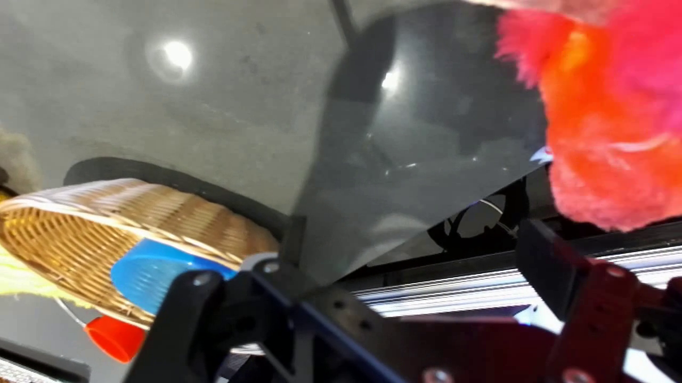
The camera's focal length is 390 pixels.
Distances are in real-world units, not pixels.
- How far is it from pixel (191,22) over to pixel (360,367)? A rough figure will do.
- roughly 0.18 metres
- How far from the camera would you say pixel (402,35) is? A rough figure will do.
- roughly 0.17 metres
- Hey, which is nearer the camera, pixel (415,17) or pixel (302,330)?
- pixel (302,330)
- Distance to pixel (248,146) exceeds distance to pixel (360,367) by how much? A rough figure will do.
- roughly 0.16 metres
